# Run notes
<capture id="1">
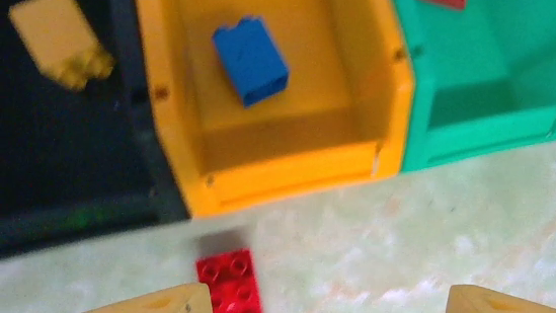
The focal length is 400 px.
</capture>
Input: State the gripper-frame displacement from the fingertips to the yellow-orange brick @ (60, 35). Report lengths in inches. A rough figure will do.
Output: 6 inches to the left, 1 inch up, 6 inches forward.
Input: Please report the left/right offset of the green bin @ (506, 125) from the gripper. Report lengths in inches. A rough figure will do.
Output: 4 inches to the right.
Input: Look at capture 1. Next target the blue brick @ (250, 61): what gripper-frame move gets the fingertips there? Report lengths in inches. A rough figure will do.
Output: 2 inches to the left, 0 inches up, 6 inches forward.
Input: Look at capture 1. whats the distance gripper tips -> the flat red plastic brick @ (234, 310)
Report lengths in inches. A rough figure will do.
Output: 6 inches.
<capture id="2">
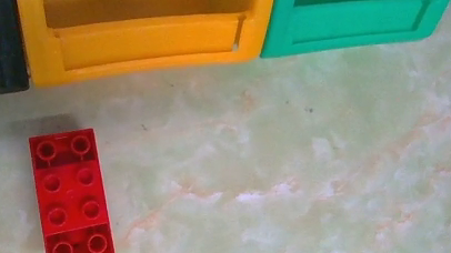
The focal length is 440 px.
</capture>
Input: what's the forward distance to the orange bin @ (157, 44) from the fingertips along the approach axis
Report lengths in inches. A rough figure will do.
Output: 5 inches.
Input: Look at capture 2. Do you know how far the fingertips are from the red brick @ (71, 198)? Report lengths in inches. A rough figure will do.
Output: 5 inches.
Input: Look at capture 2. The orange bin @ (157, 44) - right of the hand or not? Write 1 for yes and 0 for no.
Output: 0
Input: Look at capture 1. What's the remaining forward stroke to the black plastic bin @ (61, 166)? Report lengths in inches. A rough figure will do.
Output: 5 inches.
